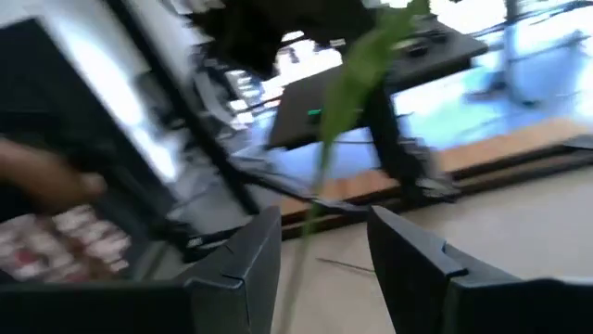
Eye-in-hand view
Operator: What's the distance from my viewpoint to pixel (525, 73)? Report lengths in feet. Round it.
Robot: 8
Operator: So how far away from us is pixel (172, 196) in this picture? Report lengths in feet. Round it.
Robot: 9
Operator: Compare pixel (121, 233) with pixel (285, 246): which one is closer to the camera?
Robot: pixel (285, 246)
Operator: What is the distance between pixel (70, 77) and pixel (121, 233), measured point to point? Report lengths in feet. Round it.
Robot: 4
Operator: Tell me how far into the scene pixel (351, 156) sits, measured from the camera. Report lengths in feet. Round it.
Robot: 7
